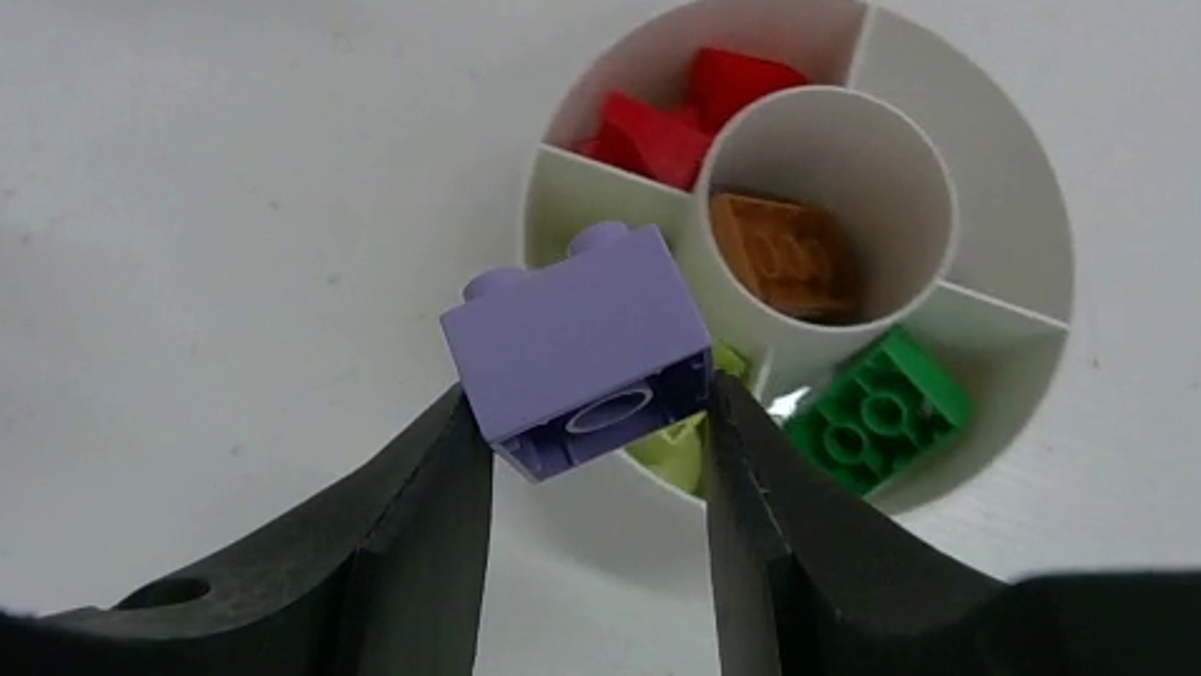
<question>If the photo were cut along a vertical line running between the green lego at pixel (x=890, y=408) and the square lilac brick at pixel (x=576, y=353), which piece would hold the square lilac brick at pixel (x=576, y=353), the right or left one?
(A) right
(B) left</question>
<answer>(B)</answer>
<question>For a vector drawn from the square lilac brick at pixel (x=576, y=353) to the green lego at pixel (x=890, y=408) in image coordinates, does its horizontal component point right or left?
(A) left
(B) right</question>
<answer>(B)</answer>
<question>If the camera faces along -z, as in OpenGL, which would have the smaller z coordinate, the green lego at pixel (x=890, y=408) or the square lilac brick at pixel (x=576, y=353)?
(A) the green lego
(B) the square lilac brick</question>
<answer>(A)</answer>
